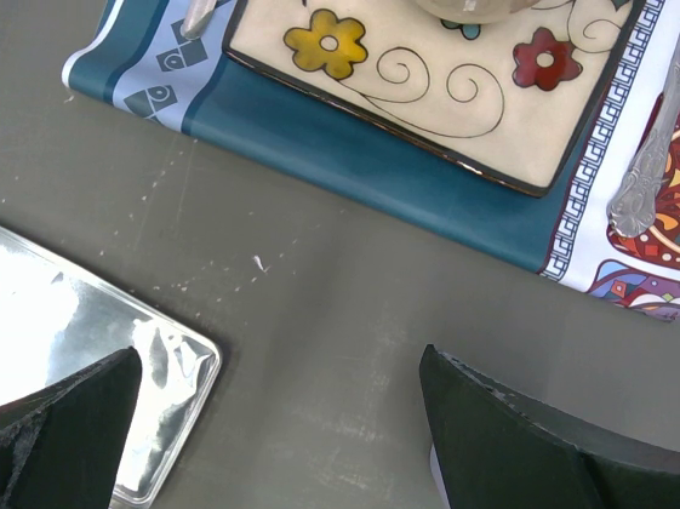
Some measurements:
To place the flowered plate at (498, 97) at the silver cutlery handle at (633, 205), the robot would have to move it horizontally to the right in the image.
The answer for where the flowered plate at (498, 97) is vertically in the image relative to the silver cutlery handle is up.
